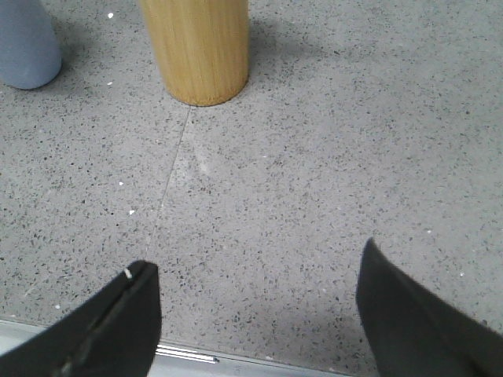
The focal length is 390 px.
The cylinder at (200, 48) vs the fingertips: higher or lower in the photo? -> The cylinder at (200, 48) is higher in the photo.
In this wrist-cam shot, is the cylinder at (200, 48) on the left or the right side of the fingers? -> Looks like left.
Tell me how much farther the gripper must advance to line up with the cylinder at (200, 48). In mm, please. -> Estimated 202 millimeters.
